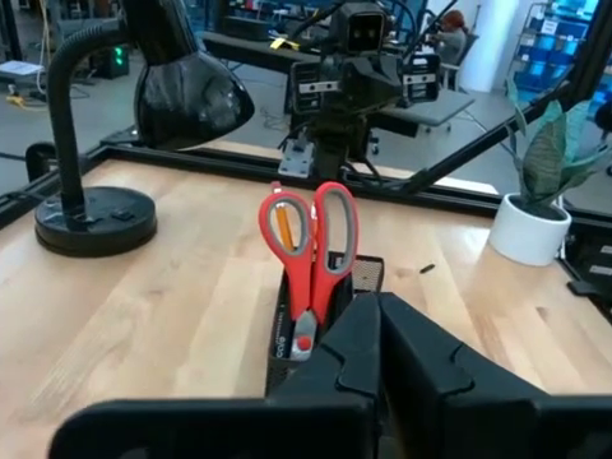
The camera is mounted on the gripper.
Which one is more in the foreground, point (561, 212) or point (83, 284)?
point (83, 284)
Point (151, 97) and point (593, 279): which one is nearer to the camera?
point (151, 97)
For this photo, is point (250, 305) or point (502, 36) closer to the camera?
point (250, 305)
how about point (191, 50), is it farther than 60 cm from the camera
no
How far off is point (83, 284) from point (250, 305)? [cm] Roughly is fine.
16 cm
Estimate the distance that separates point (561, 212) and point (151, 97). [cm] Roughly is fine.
53 cm
